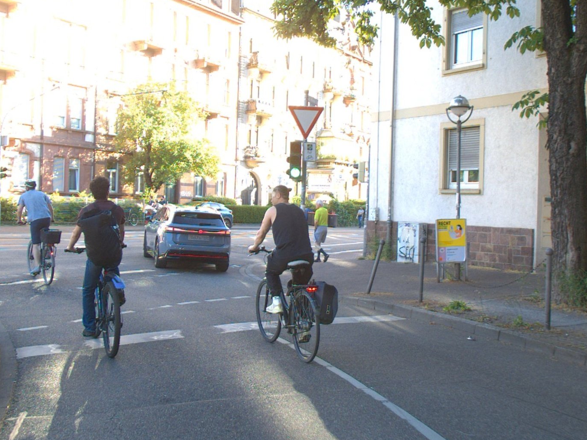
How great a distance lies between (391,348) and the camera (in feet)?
25.6

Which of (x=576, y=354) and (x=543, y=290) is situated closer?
(x=576, y=354)

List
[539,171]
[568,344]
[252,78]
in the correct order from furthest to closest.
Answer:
1. [252,78]
2. [539,171]
3. [568,344]

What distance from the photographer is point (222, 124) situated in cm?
5579

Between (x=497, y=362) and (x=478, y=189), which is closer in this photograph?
(x=497, y=362)

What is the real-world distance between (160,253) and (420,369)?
11.0 m

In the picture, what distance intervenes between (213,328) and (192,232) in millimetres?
8044

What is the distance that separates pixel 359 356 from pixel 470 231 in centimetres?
1083

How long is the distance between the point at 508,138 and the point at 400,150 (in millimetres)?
3757

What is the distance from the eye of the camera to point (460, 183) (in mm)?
17886

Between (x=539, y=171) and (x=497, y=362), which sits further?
(x=539, y=171)

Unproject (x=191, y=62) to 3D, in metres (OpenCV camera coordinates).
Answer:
(-7.70, -11.33, 52.22)

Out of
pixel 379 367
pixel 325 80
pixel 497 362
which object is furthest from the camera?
pixel 325 80

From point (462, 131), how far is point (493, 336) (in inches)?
251

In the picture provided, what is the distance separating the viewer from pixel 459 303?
35.8 ft

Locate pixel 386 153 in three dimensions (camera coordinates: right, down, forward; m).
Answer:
(2.70, -1.84, 20.08)

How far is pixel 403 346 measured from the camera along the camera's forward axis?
8.04 m

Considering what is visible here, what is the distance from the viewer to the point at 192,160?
42314mm

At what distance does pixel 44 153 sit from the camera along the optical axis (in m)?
41.6

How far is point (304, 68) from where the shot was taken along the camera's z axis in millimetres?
65356

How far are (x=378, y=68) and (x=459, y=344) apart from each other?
13.2 metres

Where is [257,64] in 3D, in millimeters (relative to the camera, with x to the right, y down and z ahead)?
(-3035, -12286, 57420)

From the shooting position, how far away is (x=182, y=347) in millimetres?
7578
